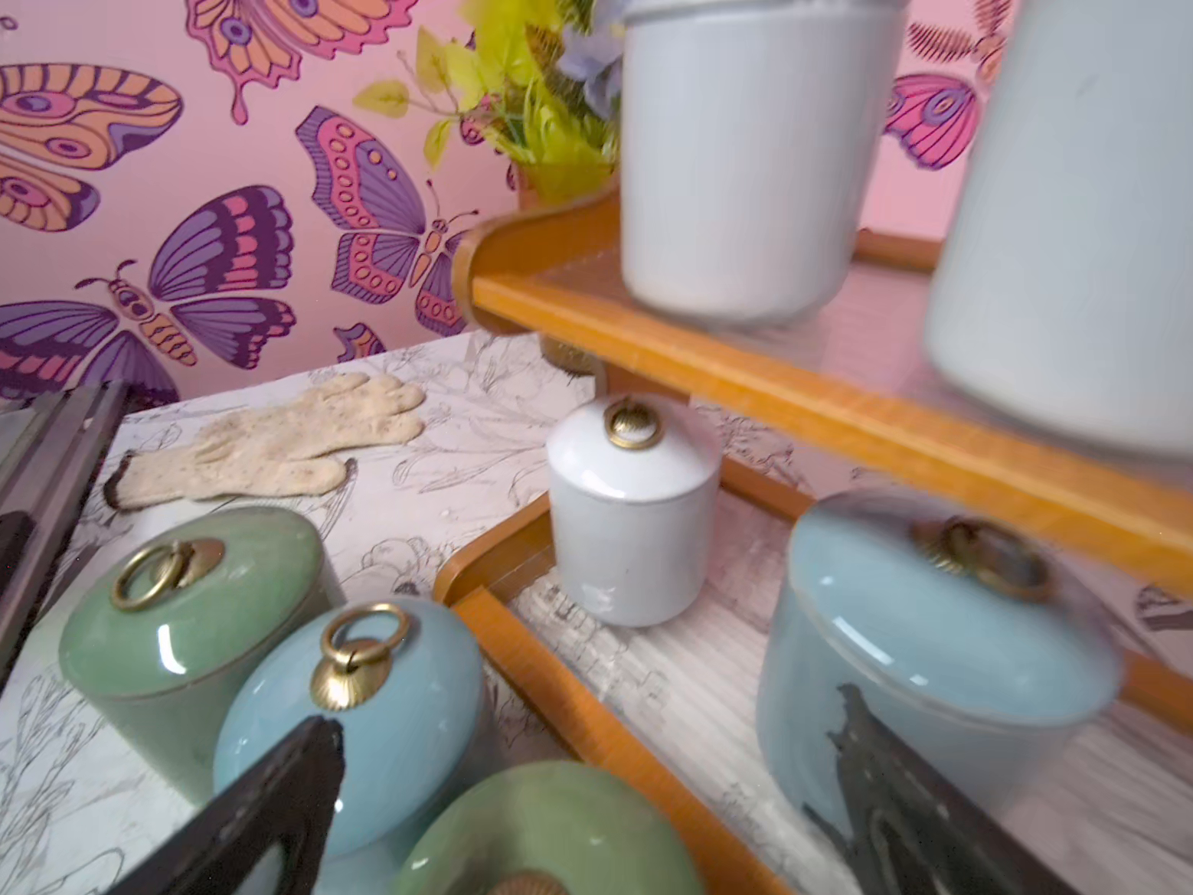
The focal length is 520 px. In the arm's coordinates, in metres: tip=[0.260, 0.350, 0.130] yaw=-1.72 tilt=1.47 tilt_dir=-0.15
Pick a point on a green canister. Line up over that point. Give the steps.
Green canister: at (554, 827)
Spot straight below the gripper: (594, 858)
Offset right in the image ≈ -0.010 m
Offset up in the image ≈ 0.005 m
Image right, in the arm's axes = (cos(yaw), sin(yaw)) = (cos(-1.72), sin(-1.72)) = (-0.149, -0.989)
Image up, in the arm's axes = (-sin(yaw), cos(yaw)) = (0.989, -0.149)
Move = offset right · image right + offset up · image up = -0.010 · (-0.149, -0.989) + 0.005 · (0.989, -0.149) = (0.006, 0.009) m
Target = tip + move = (0.260, 0.350) + (0.006, 0.009) = (0.266, 0.359) m
Distance to move = √(0.006² + 0.009²) = 0.011 m
Already lined up (within 0.02 m)? 0.011 < 0.02, so yes
